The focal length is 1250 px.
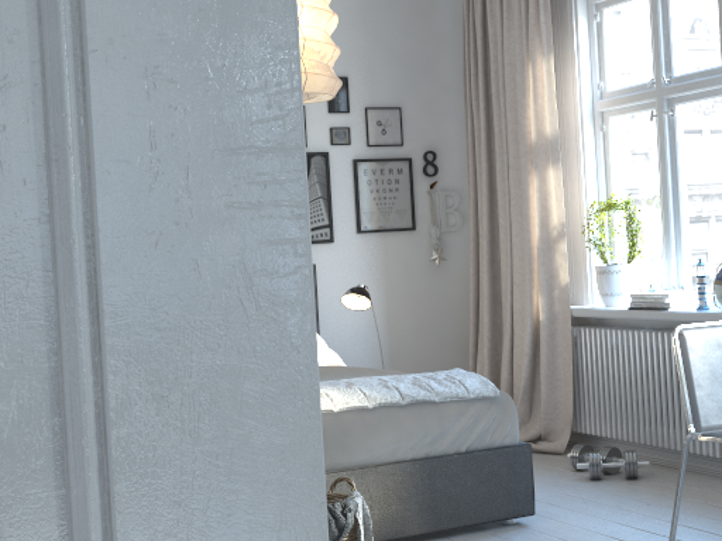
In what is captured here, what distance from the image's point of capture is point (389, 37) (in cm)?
710

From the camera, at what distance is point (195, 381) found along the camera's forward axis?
67 cm

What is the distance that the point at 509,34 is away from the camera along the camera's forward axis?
21.6 feet

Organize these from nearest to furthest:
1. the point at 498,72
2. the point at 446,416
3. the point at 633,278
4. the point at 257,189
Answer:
the point at 257,189 → the point at 446,416 → the point at 633,278 → the point at 498,72

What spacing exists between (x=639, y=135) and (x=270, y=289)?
5765 millimetres

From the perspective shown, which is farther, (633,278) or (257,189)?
(633,278)

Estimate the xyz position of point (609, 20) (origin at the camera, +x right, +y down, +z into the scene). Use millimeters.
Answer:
(1278, -1285, 6389)

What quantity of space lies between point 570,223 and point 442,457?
2223mm

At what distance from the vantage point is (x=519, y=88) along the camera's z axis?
255 inches

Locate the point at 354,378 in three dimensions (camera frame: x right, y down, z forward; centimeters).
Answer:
(-2, 43, 494)

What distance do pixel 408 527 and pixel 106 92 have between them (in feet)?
13.6

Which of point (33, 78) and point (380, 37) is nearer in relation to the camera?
point (33, 78)

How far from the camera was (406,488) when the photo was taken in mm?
4654

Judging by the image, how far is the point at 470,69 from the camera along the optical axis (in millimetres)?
6966

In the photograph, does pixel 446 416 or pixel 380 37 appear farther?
pixel 380 37

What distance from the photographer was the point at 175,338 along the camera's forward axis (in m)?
0.67

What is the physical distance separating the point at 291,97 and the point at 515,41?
19.5 feet

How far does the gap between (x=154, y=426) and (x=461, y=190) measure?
6.69 metres

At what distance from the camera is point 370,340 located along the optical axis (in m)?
7.03

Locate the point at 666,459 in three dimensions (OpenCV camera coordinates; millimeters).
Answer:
(1452, 902, 5943)

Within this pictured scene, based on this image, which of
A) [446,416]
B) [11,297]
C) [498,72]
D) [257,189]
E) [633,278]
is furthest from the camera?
[498,72]

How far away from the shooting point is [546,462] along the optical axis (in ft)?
20.4

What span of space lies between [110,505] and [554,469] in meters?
5.53
